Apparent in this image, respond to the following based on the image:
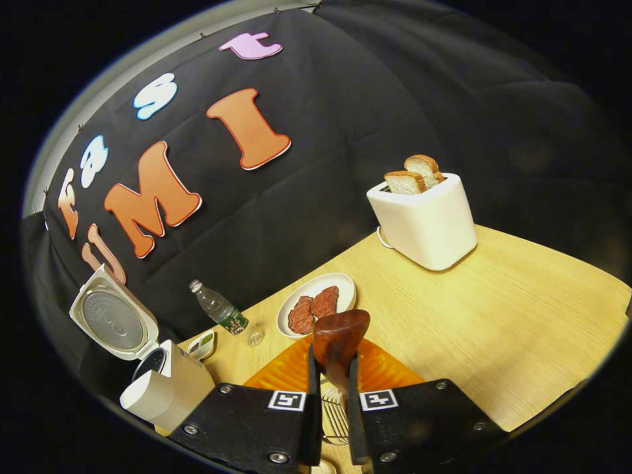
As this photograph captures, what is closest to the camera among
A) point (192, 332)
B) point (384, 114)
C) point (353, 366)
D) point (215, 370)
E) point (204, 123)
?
point (353, 366)

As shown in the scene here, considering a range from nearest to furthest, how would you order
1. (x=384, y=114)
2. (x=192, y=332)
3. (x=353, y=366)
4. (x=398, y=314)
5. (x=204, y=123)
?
(x=353, y=366)
(x=398, y=314)
(x=204, y=123)
(x=384, y=114)
(x=192, y=332)

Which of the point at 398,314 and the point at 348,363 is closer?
the point at 348,363

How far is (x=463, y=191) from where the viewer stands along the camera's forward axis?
0.852ft

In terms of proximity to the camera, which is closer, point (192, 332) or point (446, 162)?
point (446, 162)

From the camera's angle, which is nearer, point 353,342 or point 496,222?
point 353,342

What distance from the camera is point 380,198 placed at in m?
0.359

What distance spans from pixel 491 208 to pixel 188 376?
0.967 metres

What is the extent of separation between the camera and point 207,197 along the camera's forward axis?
561 millimetres

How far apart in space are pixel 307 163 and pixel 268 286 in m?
0.462

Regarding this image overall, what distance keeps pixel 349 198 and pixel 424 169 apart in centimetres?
34.4

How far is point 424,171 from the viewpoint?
294 mm

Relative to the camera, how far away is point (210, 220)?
0.583m

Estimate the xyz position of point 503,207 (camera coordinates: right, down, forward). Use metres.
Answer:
(0.599, -0.114, 0.468)

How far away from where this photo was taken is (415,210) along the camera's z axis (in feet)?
0.910

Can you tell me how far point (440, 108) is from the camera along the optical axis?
462 millimetres

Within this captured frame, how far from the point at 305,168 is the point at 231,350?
0.610 m

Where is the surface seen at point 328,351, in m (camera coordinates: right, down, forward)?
(0.005, 0.067, 0.093)

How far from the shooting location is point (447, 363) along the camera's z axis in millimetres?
171

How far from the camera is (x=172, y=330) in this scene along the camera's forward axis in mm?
693

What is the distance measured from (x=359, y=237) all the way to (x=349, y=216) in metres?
0.085

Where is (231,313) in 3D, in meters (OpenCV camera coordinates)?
(-0.191, 0.189, 0.413)

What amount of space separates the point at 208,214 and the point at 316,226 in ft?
1.112
